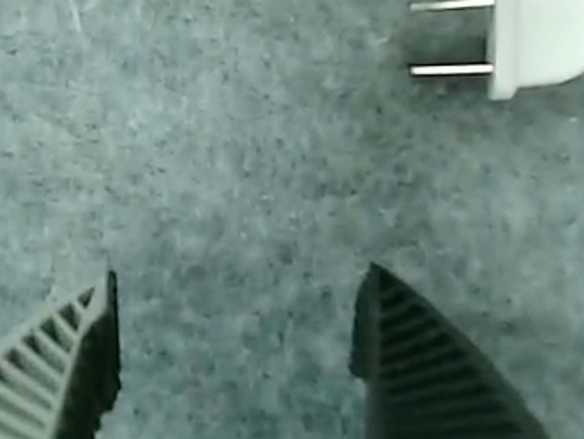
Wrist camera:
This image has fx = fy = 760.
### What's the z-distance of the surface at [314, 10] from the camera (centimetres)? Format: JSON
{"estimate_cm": 15}

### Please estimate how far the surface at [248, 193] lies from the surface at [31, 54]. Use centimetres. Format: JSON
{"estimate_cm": 5}

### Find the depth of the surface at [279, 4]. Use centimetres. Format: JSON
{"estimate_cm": 15}

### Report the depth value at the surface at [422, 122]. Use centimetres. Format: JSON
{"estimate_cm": 16}

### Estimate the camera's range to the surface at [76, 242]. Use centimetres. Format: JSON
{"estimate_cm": 14}

